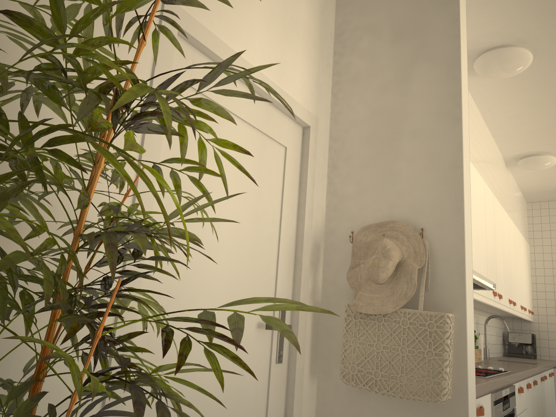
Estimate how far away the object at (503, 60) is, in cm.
313.5
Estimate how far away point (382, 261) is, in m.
1.861
